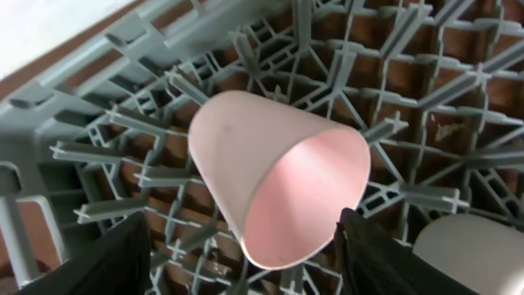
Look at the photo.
If a vertical line through the gripper splits the frame and I delete the piece lacking the small white cup at (482, 253), is it the left or right piece that gets deleted?
Answer: left
Suppose the image is cut in two down the middle and only the right piece is saved. Is the small white cup at (482, 253) in the saved piece?
Answer: yes
